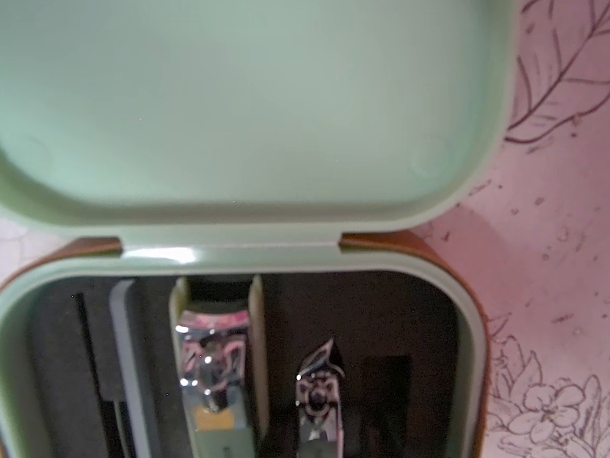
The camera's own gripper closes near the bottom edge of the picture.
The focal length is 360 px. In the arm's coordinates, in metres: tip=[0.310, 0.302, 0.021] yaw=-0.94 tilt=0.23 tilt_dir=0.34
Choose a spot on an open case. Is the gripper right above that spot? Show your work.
Open case: at (475, 381)
Going straight down, the gripper lands at: (328, 400)
Error right in the image ≈ 0.031 m
Error up in the image ≈ 0.021 m
Image right, in the arm's axes = (cos(yaw), sin(yaw)) = (cos(-0.94), sin(-0.94)) = (0.590, -0.808)
Image up, in the arm's axes = (-sin(yaw), cos(yaw)) = (0.808, 0.590)
Move = error right · image right + error up · image up = 0.031 · (0.590, -0.808) + 0.021 · (0.808, 0.590) = (0.035, -0.013) m
Goal = tip + move = (0.310, 0.302) + (0.035, -0.013) = (0.345, 0.289) m
Distance to move = √(0.035² + (-0.013)²) = 0.037 m
Lined up (within 0.02 m)? 0.037 ≥ 0.02, so no
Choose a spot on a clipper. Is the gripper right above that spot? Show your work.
Clipper: at (317, 398)
Going straight down, the gripper lands at: (328, 400)
Error right in the image ≈ -0.004 m
Error up in the image ≈ 0.014 m
Image right, in the arm's axes = (cos(yaw), sin(yaw)) = (cos(-0.94), sin(-0.94)) = (0.590, -0.808)
Image up, in the arm's axes = (-sin(yaw), cos(yaw)) = (0.808, 0.590)
Move = error right · image right + error up · image up = -0.004 · (0.590, -0.808) + 0.014 · (0.808, 0.590) = (0.009, 0.011) m
Goal = tip + move = (0.310, 0.302) + (0.009, 0.011) = (0.319, 0.313) m
Distance to move = √(0.009² + 0.011²) = 0.014 m
Lined up (within 0.02 m)? 0.014 < 0.02, so yes
